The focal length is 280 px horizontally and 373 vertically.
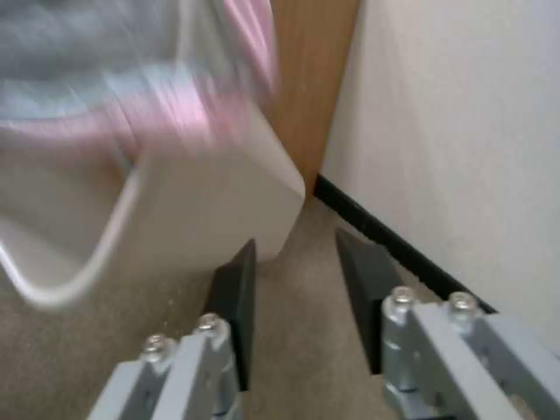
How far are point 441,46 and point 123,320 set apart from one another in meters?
0.680

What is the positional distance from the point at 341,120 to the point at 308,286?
0.304 metres

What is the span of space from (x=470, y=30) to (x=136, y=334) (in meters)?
0.693

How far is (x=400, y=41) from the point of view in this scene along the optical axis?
0.537 m

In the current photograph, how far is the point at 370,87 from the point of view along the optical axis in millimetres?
604

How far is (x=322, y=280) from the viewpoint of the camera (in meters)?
0.656

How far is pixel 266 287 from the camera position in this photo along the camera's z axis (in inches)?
24.46

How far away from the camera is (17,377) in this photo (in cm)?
44.5

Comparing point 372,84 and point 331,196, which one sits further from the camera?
point 331,196

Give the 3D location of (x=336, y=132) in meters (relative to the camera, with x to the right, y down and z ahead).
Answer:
(0.138, -0.148, 0.696)

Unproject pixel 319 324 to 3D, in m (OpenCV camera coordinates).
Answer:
(0.083, 0.175, 0.593)

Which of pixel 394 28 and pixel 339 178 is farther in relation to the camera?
pixel 339 178

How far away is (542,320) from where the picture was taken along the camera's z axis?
54.8 cm

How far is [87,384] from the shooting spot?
449 millimetres

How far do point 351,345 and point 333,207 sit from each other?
0.297 metres

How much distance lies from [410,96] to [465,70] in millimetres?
96

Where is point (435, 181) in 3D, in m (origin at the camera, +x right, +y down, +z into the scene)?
(0.322, -0.048, 0.587)

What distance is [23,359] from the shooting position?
1.503 ft

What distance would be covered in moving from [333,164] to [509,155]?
0.361m

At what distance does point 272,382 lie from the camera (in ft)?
1.684

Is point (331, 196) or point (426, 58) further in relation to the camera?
point (331, 196)
